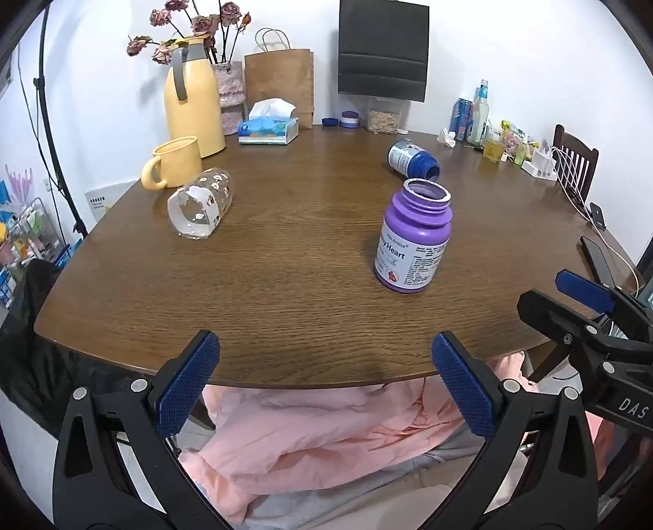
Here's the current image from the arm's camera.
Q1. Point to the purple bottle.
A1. (414, 241)

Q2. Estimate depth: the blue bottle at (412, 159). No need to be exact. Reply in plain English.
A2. Maybe 0.40m.

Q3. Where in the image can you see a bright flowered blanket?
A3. I don't see any bright flowered blanket in this image.

